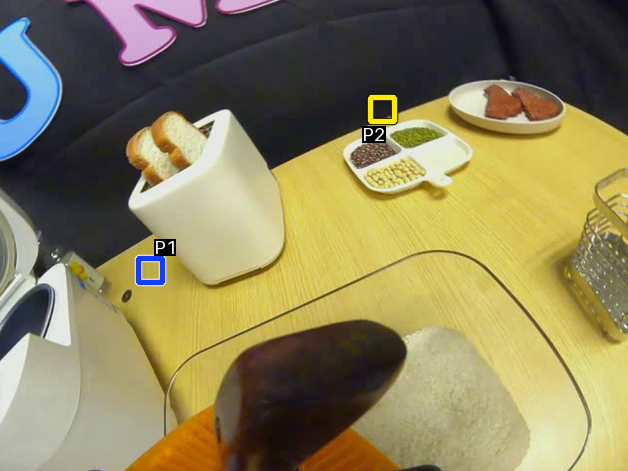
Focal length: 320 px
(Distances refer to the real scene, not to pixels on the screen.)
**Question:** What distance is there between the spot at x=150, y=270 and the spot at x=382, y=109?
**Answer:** around 0.612 m

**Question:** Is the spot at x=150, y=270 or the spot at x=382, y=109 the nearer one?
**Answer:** the spot at x=150, y=270

